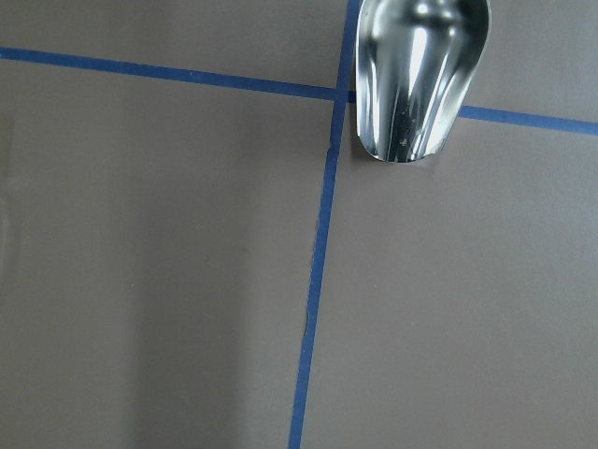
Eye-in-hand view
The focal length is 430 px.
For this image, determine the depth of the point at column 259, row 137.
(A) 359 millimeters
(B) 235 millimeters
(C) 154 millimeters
A
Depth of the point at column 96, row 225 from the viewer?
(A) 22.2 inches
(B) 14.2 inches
B
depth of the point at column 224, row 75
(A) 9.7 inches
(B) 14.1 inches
B
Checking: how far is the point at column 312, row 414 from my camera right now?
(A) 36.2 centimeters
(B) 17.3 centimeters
A
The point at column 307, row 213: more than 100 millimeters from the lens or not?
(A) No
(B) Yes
B
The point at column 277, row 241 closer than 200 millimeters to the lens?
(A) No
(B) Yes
A
